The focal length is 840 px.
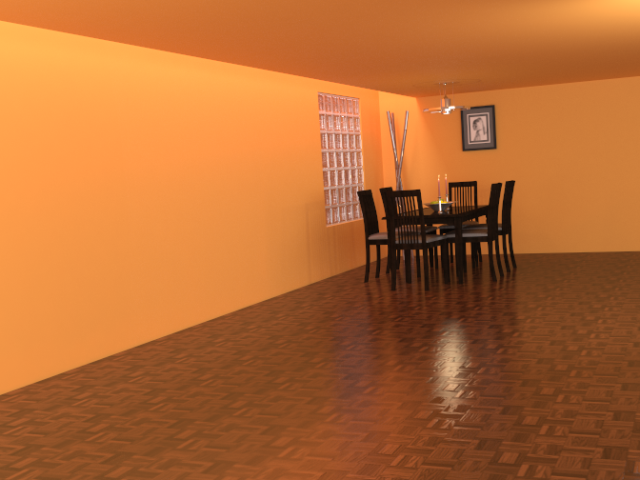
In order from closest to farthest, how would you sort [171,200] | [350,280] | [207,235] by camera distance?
[171,200]
[207,235]
[350,280]

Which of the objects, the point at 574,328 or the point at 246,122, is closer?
the point at 574,328

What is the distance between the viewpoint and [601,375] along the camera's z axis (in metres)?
3.74

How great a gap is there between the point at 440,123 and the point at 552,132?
119 centimetres

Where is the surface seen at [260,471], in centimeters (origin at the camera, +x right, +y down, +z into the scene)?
(-20, 78, 281)

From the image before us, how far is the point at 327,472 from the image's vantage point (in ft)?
9.06

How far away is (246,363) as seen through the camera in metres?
4.48

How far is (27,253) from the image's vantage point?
4339mm

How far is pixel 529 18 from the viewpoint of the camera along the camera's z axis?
14.5ft

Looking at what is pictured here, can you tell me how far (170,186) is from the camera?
5536 mm

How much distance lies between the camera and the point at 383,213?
932cm

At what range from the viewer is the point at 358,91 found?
28.6 feet

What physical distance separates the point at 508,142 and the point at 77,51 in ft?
17.1

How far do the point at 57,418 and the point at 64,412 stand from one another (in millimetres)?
86

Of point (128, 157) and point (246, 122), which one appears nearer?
point (128, 157)

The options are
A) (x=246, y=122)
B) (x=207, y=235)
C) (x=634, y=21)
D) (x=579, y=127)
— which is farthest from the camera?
(x=579, y=127)

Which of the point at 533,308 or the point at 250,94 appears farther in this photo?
the point at 250,94

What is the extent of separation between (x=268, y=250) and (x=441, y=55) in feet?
6.90

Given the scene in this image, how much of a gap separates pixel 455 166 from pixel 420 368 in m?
5.19

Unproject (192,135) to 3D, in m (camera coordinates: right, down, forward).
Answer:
(-0.87, -0.71, 5.81)

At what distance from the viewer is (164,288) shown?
5.44 metres

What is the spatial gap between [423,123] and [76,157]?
5.11 metres

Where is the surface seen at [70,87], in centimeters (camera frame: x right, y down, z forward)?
(-137, -84, 468)
